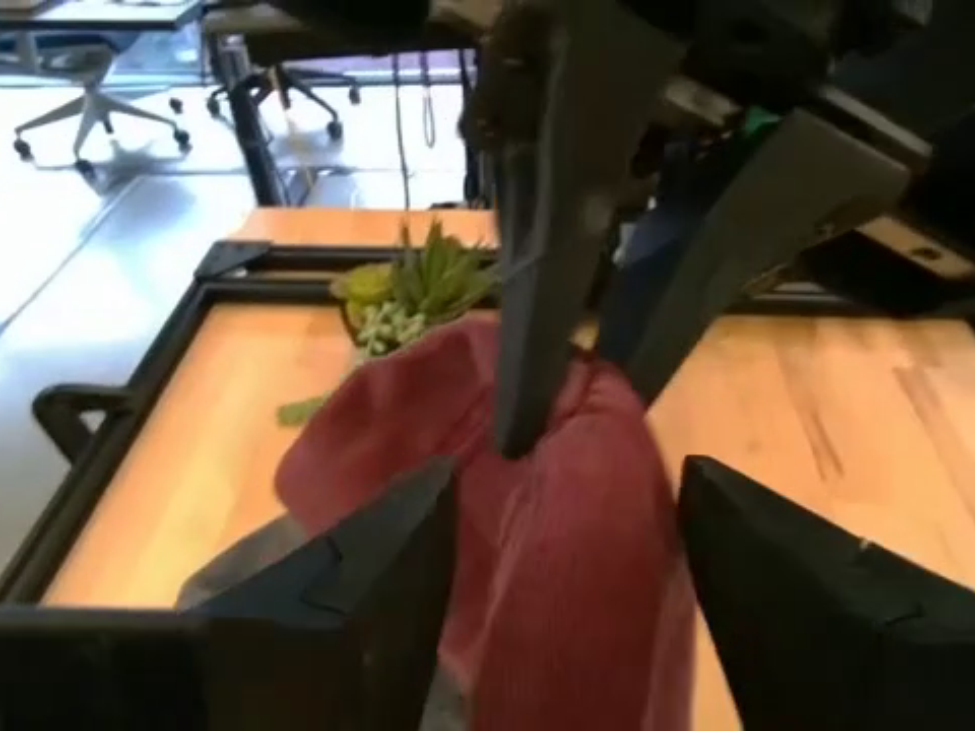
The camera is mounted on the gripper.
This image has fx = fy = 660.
Report the distance the small potted plant at (x=409, y=293) lies ahead of the fingertips along the gripper's heading. Give it in metres. Roughly is fine. about 0.40 m
which way in the cam pic up or down so the jaws face the red hat at (x=567, y=646) down
Determine the left-right offset of the small potted plant at (x=409, y=293) from the fingertips. Give it in metres. Roughly is fine. left by 0.09 m
I want to know how far the red hat at (x=567, y=646) is from the camera. Give it in metres. Roughly is fine. about 0.10 m
